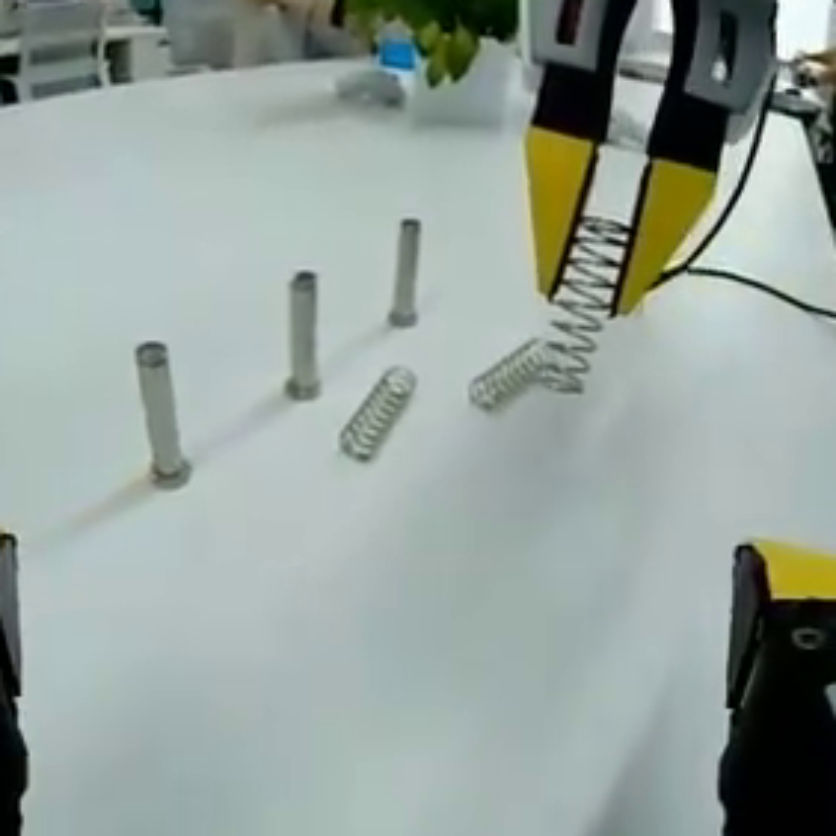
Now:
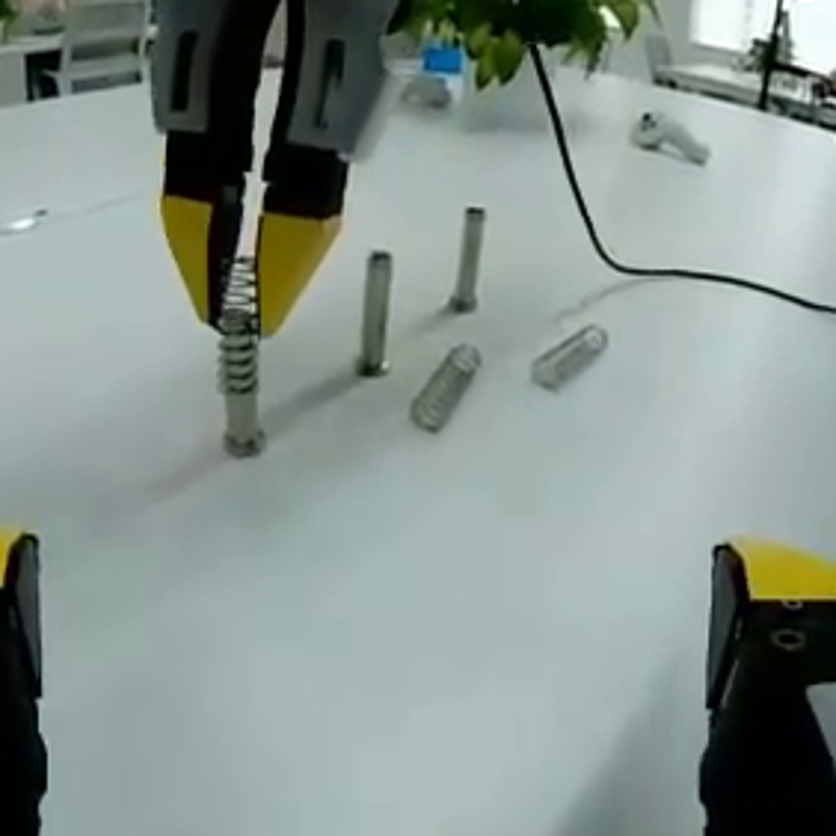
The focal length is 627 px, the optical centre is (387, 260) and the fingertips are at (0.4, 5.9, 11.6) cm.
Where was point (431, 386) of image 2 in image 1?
[363, 412]
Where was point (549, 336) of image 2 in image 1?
[492, 352]
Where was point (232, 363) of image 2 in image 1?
[151, 394]
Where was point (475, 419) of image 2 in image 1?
[410, 444]
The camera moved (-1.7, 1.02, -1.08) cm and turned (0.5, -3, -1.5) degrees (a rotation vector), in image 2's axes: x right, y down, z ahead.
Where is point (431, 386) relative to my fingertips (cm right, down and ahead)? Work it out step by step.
Match in image 1: (363, 412)
Lens distortion: small
Corrected for the turn = (363, 412) rotated by (-0.5, 3, 1.5) degrees = (392, 417)
Shift in x = 392 - 431 = -39 px
Pixels from centre = 392 - 387 = 5 px
Depth = (focal length × move right - pixels from centre × move ahead) / shift = (627 × (-1.7) - 5 × (-1.08)) / (-39) = (-1065.9 - (-5.4)) / (-39) = -1060.5 / (-39) = 27.2 cm
Right of the camera = (x - centre x) × depth / focal length = (431 - 387) × 27.2 / 627 = 1.9 cm
Down from the camera = (y - centre y) × depth / focal length = (386 - 260) × 27.2 / 627 = 5.5 cm
From the fingertips = (right, down, depth) - fingertips = (1.9, 5.5, 27.2) - (0.4, 5.9, 11.6) = (1.5, -0.4, 15.6) cm
Is that point where the fingertips would close? no
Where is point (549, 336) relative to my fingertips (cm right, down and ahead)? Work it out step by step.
Match in image 1: (492, 352)
Lens distortion: too large to triangulate
Depth ≈ 33.4 cm
Right of the camera ≈ 8.9 cm
Down from the camera ≈ 4.2 cm
From the fingertips = (right, down, depth) - fingertips = (8.9, 4.2, 33.4) - (0.4, 5.9, 11.6) = (8.5, -1.7, 21.8) cm
Is that point where the fingertips would close? no
